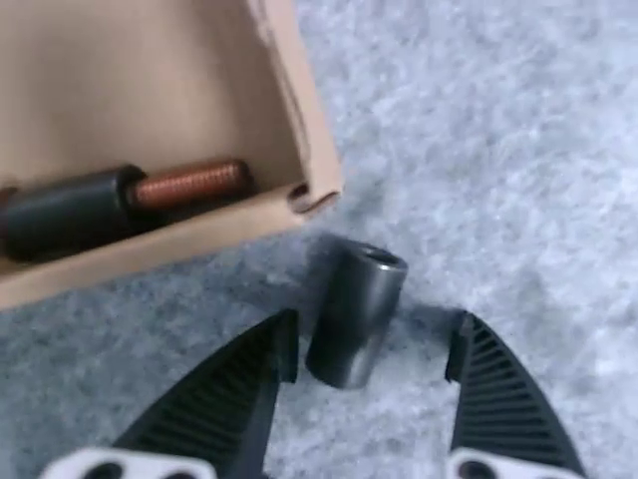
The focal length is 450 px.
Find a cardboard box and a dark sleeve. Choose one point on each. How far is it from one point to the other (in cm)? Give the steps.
Cardboard box: pixel (300, 100), depth ≈ 7.0 cm
Dark sleeve: pixel (356, 314), depth ≈ 11.2 cm
Difference across the image ≈ 4.2 cm
Depth difference = 11.2 - 7.0 = 4.2 cm
Straight-line distance = √(difference across the image² + depth difference²) = √(4.2² + 4.2²) = 5.9 cm
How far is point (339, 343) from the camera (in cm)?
11.5
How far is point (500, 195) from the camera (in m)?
0.111
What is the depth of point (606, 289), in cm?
11.1
